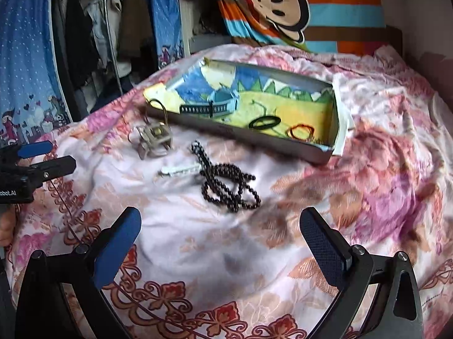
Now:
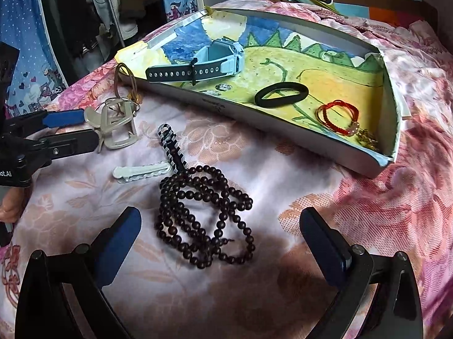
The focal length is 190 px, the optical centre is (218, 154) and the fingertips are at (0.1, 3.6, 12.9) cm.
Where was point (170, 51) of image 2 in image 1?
[182, 93]
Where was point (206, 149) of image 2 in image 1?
[222, 155]
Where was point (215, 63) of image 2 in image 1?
[223, 104]
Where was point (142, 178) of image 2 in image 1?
[182, 173]
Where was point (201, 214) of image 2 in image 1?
[228, 185]
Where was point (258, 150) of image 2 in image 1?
[252, 155]
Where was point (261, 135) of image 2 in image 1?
[252, 147]
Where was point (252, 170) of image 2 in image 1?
[251, 166]
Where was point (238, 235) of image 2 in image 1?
[249, 195]
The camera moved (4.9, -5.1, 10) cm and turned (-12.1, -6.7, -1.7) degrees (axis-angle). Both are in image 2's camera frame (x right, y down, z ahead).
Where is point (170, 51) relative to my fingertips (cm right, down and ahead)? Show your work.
In image 1: (182, 93)
Lens distortion: too large to triangulate
Depth by eye ≈ 27.0 cm
Right of the camera ≈ -7.9 cm
Down from the camera ≈ -17.0 cm
From the fingertips = (right, down, depth) − fingertips = (-7.9, -17.0, 27.0) − (0.1, 3.6, 12.9) = (-8.0, -20.6, 14.1) cm
Between the fingers? no
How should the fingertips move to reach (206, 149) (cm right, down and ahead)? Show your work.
In image 1: (222, 155)
Lens distortion: small
Corrected for the turn = (222, 155) rotated by (12.1, 6.7, 1.7) degrees = (245, 115)
Shift in x = 245 − 206 = 39 px
Pixels from centre = 245 − 218 = 27 px
Depth = (focal length × move right − pixels from centre × move ahead) / shift = (190 × 4.9 − 27 × 10) / 39 = (931 − 270) / 39 = 661 / 39 = 16.9 cm
Right of the camera = (x − centre x) × depth / focal length = (206 − 218) × 16.9 / 190 = -1.1 cm
Down from the camera = (y − centre y) × depth / focal length = (149 − 154) × 16.9 / 190 = -0.4 cm
From the fingertips = (right, down, depth) − fingertips = (-1.1, -0.4, 16.9) − (0.1, 3.6, 12.9) = (-1.2, -4.0, 4.0) cm
Between the fingers? no
